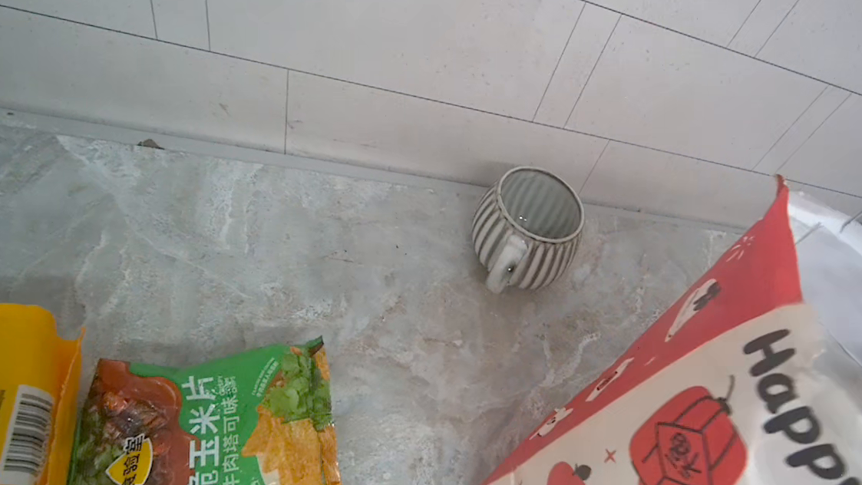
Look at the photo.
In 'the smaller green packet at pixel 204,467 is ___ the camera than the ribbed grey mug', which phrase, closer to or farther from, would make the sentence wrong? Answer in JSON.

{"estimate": "farther from"}

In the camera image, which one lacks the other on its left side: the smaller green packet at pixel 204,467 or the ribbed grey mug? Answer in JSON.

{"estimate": "the smaller green packet"}

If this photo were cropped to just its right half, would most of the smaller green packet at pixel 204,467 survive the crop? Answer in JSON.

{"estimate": "no"}

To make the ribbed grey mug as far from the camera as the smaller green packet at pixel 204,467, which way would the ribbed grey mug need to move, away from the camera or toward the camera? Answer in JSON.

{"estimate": "toward the camera"}

